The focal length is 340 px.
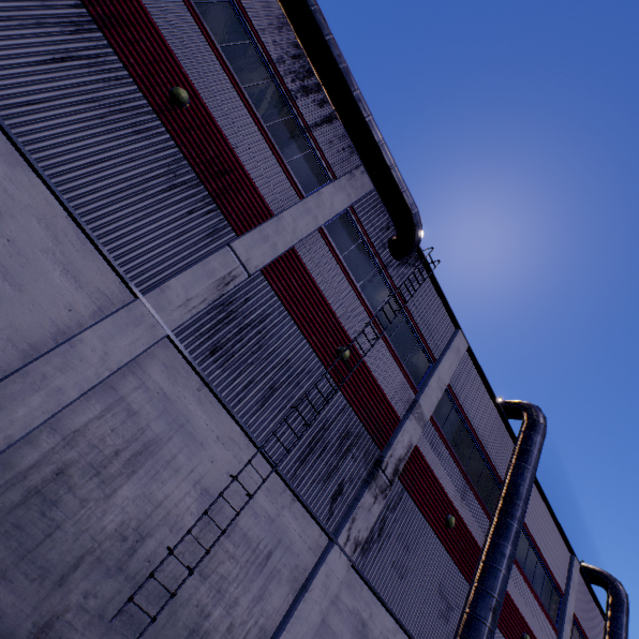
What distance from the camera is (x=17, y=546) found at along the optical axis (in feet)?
18.1

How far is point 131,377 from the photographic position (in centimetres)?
695

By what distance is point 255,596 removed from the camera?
784 centimetres

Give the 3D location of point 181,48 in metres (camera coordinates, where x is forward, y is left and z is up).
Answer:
(8.85, 3.52, 6.92)

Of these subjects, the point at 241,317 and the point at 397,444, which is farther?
the point at 397,444

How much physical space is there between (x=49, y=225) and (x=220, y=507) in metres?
6.78

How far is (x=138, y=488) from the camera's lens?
6719 millimetres

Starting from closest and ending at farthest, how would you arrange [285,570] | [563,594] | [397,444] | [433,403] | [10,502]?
[10,502], [285,570], [397,444], [433,403], [563,594]

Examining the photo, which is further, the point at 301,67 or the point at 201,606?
the point at 301,67

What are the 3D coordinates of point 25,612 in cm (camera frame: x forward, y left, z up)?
(545, 477, -476)

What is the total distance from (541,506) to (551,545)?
216 cm

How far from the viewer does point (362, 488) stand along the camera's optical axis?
405 inches

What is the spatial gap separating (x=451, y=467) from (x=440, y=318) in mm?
6003

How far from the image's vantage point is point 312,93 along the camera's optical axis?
38.5ft

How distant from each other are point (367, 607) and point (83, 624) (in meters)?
7.44

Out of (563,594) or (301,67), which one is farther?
(563,594)

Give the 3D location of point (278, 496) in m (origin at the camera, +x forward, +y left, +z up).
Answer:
(8.60, 1.04, -4.49)

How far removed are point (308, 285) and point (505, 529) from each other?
11.2m

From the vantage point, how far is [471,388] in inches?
606

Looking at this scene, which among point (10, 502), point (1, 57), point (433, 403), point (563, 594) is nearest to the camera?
point (10, 502)

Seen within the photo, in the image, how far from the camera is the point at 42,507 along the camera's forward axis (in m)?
5.78

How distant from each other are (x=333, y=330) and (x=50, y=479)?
7431 mm

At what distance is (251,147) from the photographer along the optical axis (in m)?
9.77
